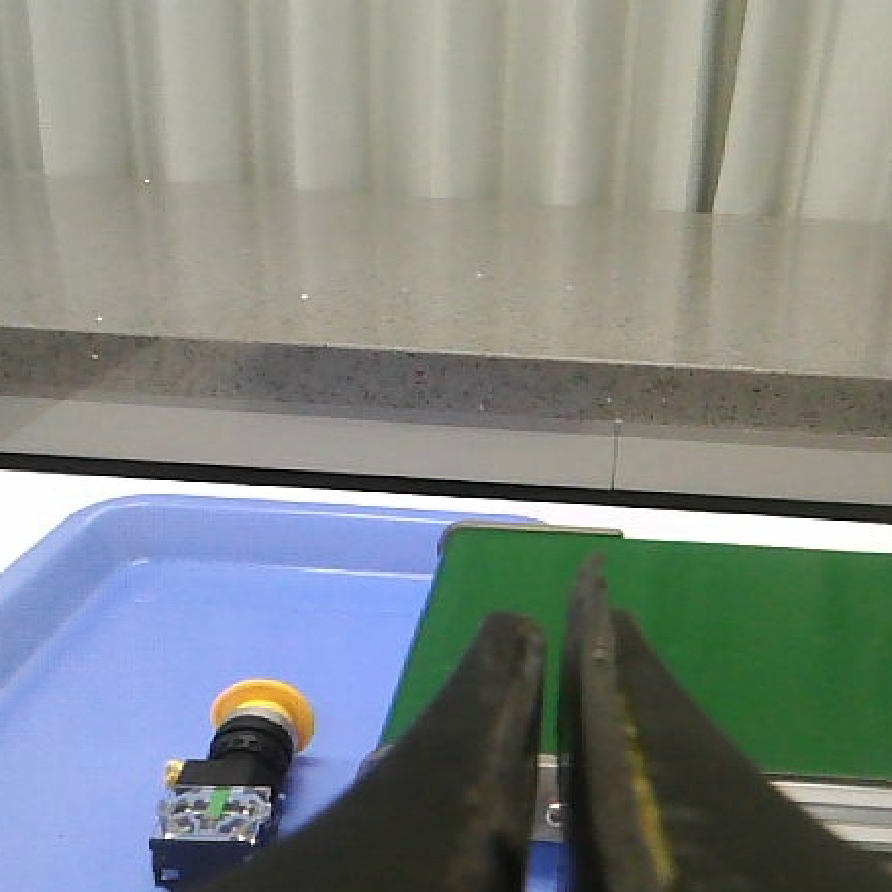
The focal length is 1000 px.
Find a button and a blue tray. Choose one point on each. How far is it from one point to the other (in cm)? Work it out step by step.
Button: at (235, 776), depth ≈ 34.6 cm
Blue tray: at (29, 676), depth ≈ 43.3 cm
Difference across the image ≈ 11.7 cm
Depth difference = 43.3 - 34.6 = 8.7 cm
Distance = sqrt(difference across the image^2 + depth difference^2) = sqrt(11.7^2 + 8.7^2) = 14.6 cm
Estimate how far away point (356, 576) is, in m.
0.526
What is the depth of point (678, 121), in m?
1.140
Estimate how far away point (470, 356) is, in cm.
60.3
